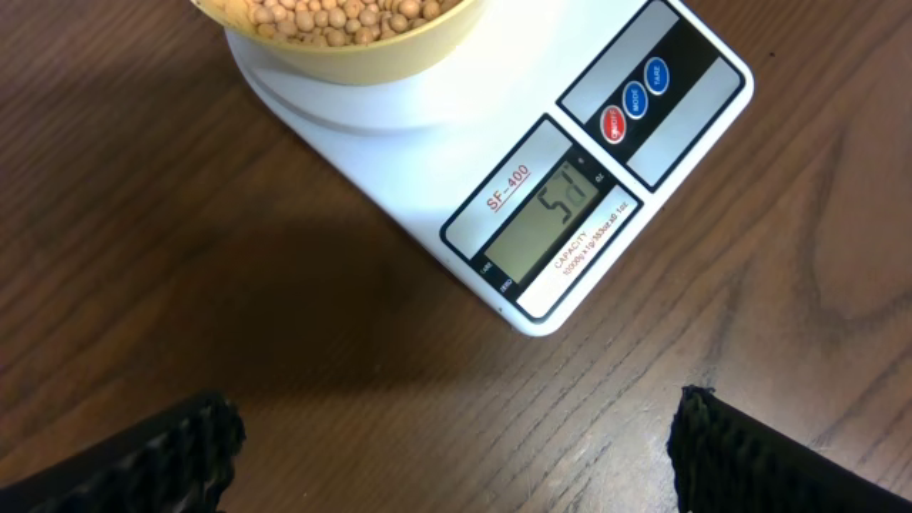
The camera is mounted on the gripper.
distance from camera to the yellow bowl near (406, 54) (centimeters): 15.1
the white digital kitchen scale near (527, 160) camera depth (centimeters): 18.7
